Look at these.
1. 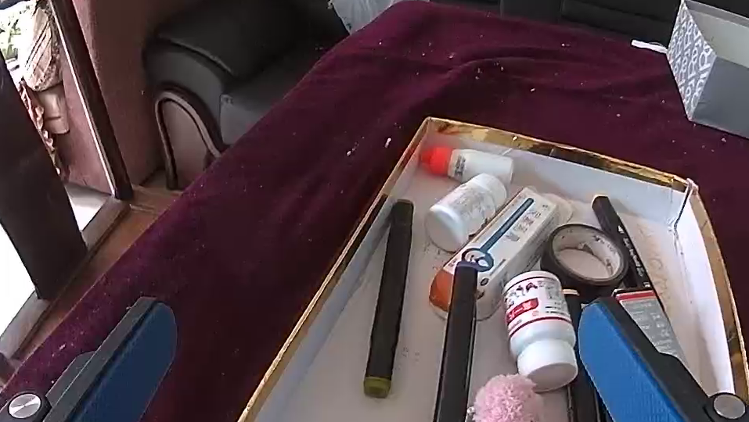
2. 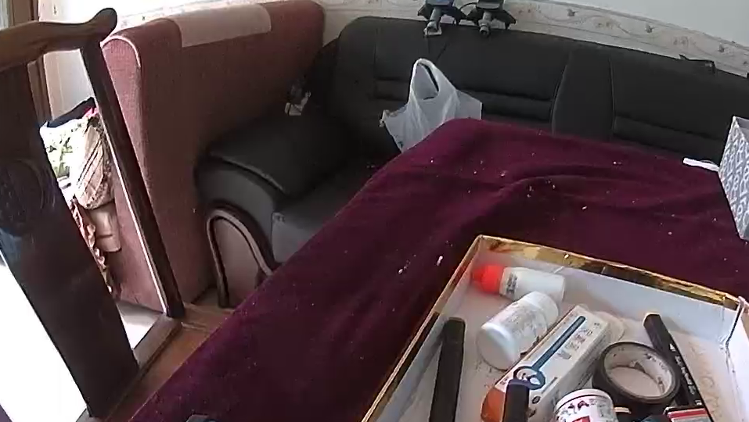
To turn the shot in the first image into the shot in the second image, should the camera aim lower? No
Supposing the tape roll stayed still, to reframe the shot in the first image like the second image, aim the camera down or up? Up
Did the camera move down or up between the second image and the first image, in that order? Down
